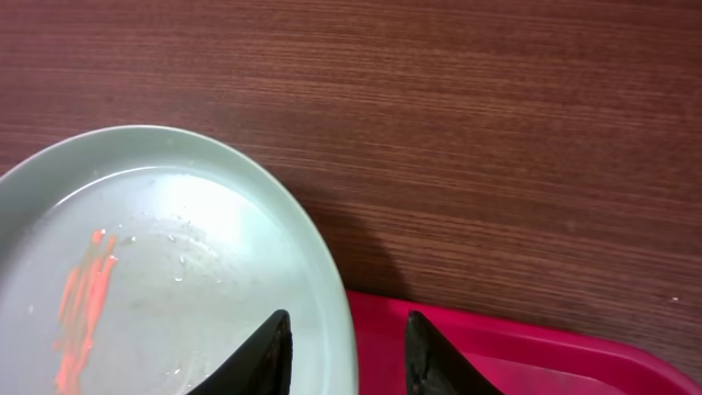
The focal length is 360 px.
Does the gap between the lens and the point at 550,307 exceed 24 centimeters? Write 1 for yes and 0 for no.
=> 0
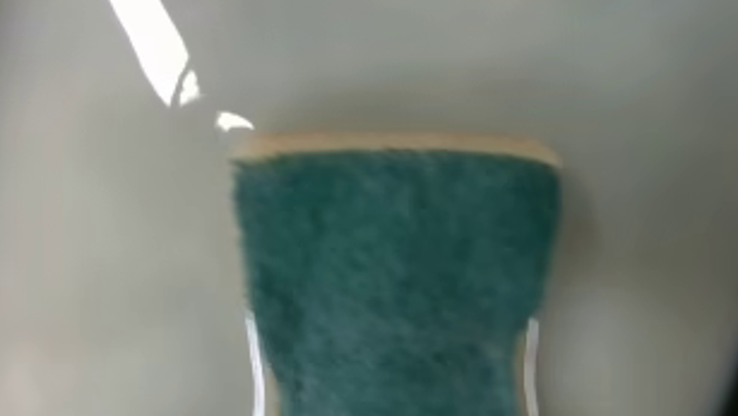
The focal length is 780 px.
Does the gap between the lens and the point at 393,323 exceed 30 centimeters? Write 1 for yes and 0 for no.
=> 0
